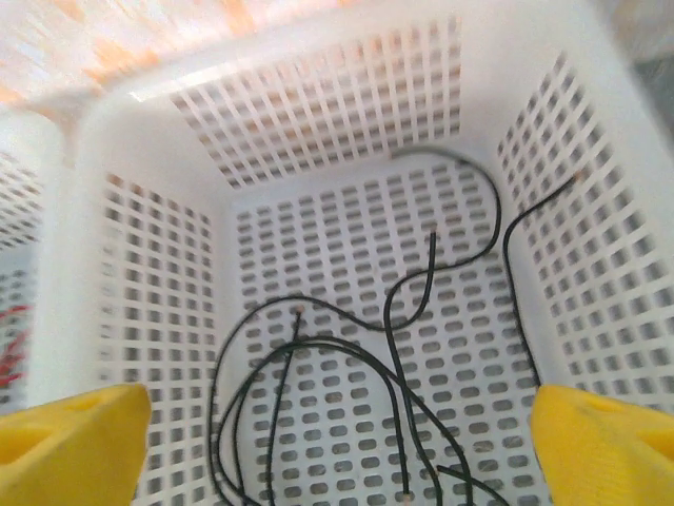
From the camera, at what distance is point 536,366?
0.230 meters

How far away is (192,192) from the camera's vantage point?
0.879 ft

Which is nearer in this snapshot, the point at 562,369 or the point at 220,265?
the point at 562,369

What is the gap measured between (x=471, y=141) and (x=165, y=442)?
253 mm

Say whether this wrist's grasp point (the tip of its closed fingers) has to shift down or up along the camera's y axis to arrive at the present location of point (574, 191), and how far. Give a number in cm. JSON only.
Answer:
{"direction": "up", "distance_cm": 6.3}

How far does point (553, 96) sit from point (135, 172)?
0.225 meters

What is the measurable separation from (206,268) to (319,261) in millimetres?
74

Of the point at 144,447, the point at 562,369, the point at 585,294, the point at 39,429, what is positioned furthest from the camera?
the point at 562,369

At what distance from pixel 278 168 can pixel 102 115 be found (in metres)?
0.108

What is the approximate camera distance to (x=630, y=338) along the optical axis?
173 millimetres

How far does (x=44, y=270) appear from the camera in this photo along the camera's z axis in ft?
0.644

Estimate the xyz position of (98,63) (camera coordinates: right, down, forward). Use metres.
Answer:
(-0.132, -0.101, 0.222)

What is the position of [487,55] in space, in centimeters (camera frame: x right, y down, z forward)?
(8.0, -10.6, 22.3)

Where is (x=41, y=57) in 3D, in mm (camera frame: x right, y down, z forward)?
(-157, -100, 213)

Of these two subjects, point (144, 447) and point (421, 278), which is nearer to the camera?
point (144, 447)

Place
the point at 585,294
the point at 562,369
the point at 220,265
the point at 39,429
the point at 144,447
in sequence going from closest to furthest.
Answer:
the point at 39,429 < the point at 144,447 < the point at 585,294 < the point at 562,369 < the point at 220,265

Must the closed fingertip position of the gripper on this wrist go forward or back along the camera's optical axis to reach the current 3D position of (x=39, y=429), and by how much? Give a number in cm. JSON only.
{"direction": "back", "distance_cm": 2.3}

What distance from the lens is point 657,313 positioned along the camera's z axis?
15.7 centimetres

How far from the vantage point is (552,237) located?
8.57 inches

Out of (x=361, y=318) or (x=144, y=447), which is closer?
(x=144, y=447)

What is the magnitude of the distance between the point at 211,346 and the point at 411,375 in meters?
0.124

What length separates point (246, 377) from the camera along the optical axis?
258 millimetres

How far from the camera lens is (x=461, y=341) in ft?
0.797

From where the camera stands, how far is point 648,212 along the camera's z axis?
0.511 ft

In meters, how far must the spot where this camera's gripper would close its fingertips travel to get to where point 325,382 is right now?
0.164

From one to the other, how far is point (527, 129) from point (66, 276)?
24.8cm

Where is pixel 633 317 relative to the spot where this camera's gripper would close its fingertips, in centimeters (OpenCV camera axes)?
(12.1, -0.7, 7.6)
